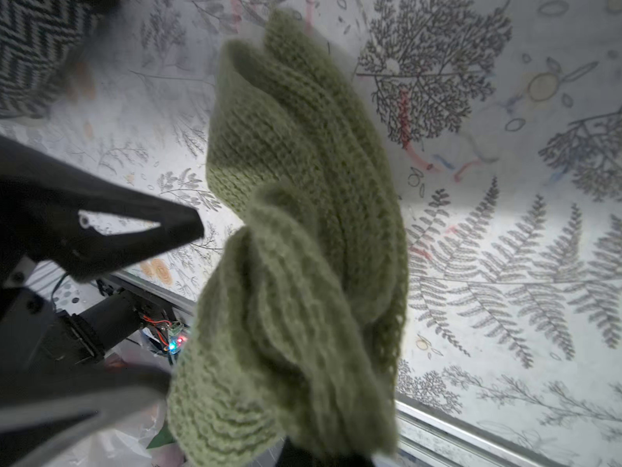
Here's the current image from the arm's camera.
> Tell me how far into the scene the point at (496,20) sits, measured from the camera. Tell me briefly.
9.4 cm, roughly.
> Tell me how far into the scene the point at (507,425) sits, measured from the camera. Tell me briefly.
16.1 cm, roughly.
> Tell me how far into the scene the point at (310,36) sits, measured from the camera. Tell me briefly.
13.3 cm, roughly.
